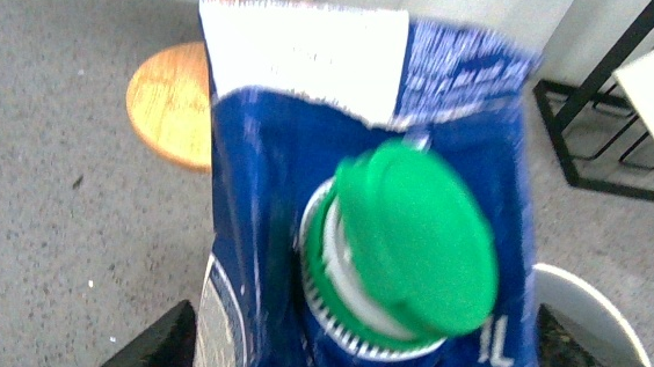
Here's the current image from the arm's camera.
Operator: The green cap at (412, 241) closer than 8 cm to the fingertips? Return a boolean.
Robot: True
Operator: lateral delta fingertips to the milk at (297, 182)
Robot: 1.4 cm to the left.
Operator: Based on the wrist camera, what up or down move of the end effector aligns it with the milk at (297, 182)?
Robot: 3.8 cm up.
